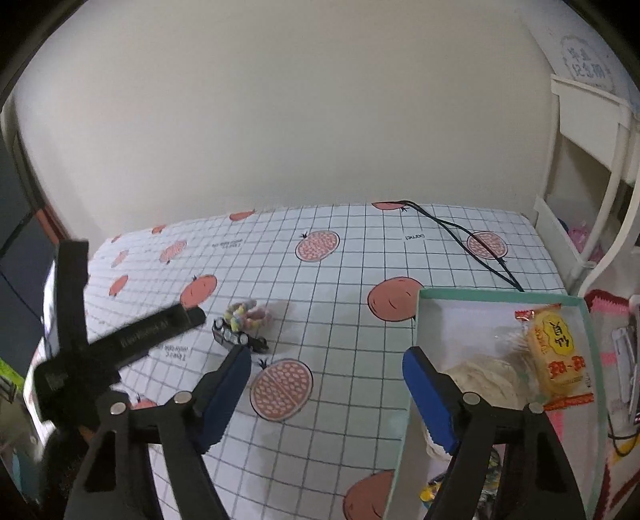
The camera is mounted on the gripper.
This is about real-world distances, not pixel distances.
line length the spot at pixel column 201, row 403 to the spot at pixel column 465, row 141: 49.3 cm
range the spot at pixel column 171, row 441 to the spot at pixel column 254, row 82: 49.6 cm
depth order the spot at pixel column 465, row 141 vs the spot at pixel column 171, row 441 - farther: the spot at pixel column 465, row 141
